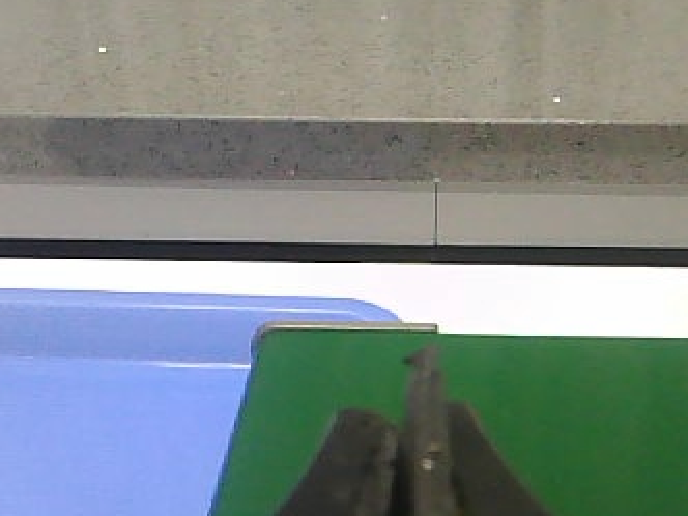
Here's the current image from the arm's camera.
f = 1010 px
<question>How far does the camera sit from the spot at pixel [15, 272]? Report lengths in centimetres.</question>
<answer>approx. 61.9 cm</answer>
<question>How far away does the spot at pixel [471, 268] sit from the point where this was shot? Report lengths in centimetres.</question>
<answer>approx. 60.9 cm</answer>
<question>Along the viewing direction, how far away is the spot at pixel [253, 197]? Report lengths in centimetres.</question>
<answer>approx. 60.6 cm</answer>
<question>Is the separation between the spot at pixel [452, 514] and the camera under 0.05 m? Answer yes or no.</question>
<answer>no</answer>
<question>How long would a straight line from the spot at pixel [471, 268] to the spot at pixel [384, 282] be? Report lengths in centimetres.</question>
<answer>approx. 5.4 cm</answer>
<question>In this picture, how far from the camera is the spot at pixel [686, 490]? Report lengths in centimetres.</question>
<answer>approx. 34.9 cm</answer>
